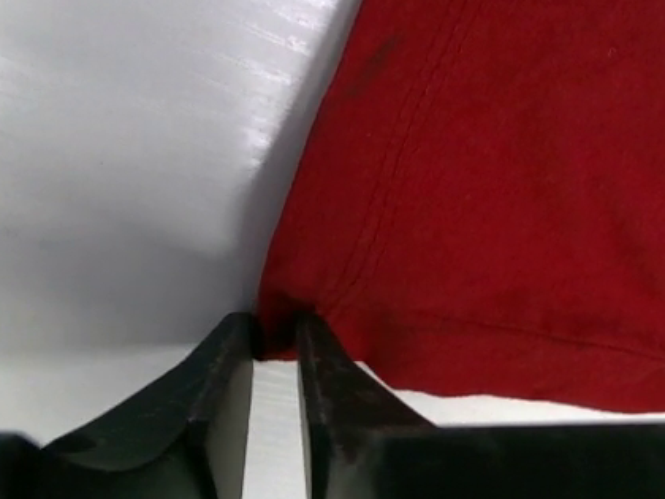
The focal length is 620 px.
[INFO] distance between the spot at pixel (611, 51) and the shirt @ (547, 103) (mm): 18
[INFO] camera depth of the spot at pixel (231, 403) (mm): 104
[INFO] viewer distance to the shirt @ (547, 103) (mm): 143
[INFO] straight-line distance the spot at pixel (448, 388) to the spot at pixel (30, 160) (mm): 123
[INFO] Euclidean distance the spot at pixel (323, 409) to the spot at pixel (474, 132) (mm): 79
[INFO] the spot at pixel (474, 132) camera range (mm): 140
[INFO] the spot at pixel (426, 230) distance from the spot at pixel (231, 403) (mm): 66
